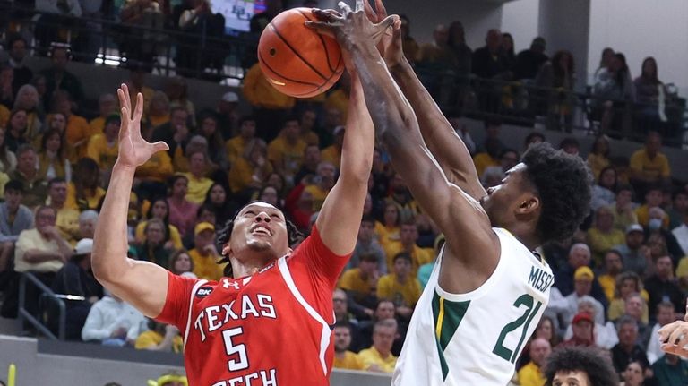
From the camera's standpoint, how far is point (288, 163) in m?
12.5

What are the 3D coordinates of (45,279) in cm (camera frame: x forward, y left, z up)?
(941, 227, -66)

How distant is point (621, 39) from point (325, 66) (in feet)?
49.3

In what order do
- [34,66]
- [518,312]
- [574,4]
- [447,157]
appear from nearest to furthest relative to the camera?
[518,312] → [447,157] → [34,66] → [574,4]

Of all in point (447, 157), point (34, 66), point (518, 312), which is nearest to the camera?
point (518, 312)

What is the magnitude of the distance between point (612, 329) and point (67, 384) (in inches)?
184

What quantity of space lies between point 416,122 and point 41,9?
10.4 metres

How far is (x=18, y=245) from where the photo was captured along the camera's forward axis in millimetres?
9430

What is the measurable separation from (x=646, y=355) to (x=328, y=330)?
6700 millimetres

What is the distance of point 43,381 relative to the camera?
352 inches

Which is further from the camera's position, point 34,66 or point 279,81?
point 34,66

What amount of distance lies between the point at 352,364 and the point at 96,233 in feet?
17.1

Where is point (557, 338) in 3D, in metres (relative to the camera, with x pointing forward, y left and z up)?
(10.33, -1.78, -1.22)

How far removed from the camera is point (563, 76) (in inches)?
631

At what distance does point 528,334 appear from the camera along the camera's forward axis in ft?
12.5

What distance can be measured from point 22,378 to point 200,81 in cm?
564

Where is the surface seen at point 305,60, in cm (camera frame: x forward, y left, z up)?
(440, 14, 47)

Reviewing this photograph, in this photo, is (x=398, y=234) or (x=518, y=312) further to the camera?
(x=398, y=234)

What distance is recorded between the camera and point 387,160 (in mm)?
13094

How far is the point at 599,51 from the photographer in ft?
60.4

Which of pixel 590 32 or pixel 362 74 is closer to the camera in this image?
pixel 362 74

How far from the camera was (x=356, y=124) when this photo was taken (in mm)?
4336

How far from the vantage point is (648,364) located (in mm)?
10289
